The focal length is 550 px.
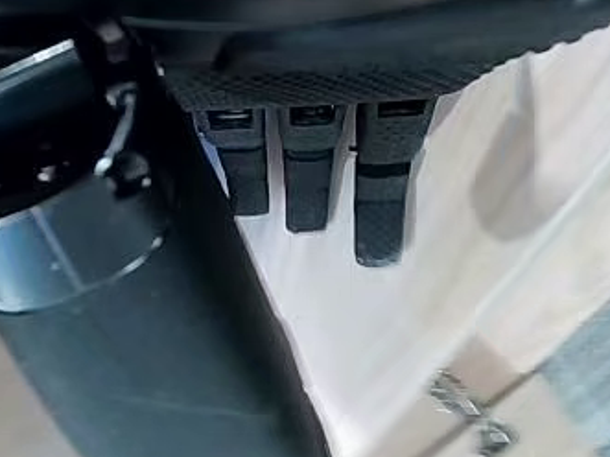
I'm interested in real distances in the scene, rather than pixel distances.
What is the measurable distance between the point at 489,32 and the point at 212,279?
0.04 meters

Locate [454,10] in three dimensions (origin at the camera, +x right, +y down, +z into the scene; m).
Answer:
(0.013, -0.020, 0.055)

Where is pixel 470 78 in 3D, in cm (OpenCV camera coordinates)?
(1.8, -1.7, 6.7)

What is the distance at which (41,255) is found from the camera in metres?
0.05

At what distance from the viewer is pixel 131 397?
6.0cm

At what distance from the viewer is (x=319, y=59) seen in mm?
62

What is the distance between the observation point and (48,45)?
0.05 meters

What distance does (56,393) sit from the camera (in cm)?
6.0

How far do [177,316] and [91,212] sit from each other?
15 millimetres

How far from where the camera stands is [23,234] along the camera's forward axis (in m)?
0.05

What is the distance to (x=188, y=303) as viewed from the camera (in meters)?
0.06

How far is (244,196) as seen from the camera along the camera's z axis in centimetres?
16.4

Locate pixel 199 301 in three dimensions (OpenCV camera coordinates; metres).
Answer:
(-0.012, 0.008, 0.060)

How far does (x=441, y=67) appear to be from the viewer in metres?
0.06
